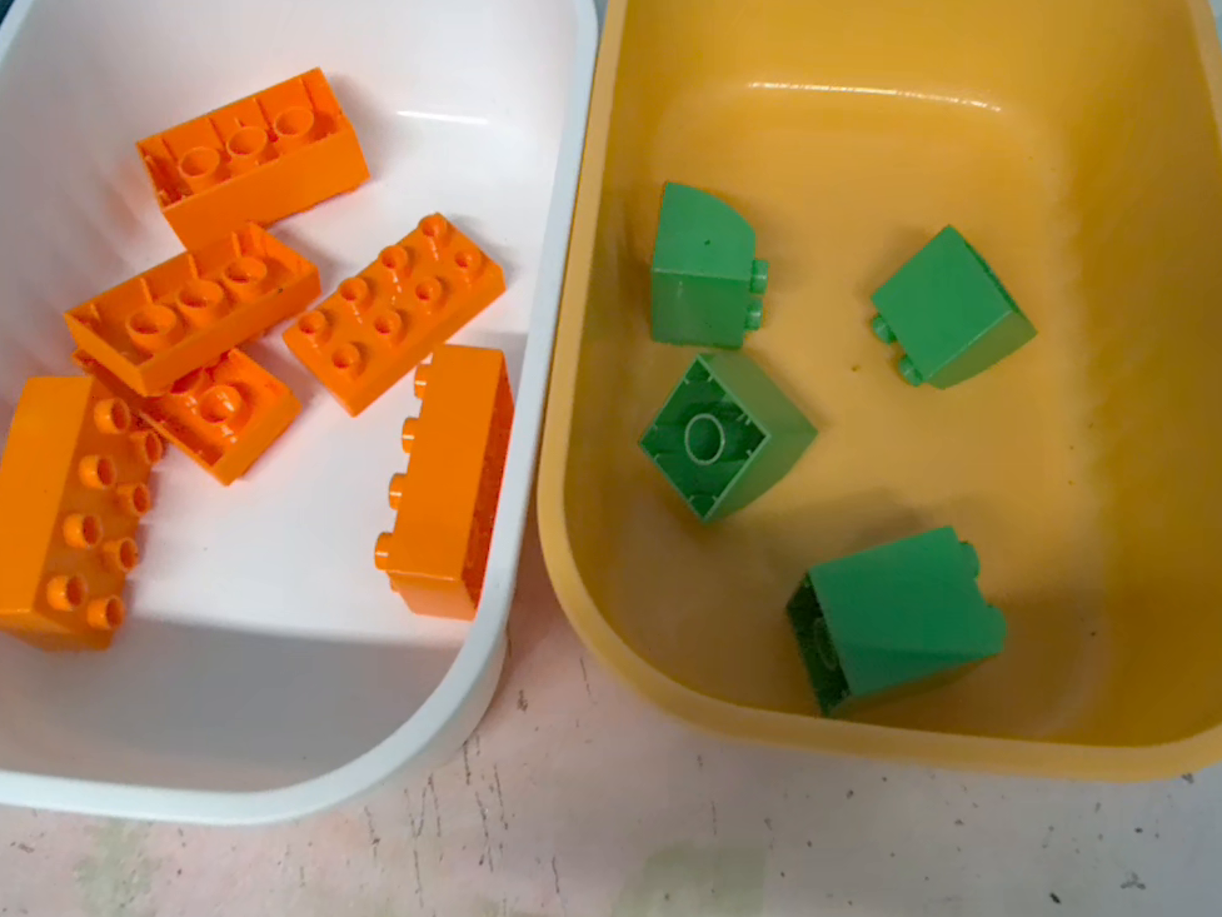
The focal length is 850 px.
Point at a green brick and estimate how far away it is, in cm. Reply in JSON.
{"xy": [948, 312], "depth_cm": 24.3}
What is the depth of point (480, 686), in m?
0.182
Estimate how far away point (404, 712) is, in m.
0.227
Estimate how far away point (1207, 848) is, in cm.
21.7
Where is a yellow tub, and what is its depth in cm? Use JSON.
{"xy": [898, 56], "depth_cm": 29.1}
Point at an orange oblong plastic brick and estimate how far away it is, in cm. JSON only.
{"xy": [56, 557], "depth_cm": 21.3}
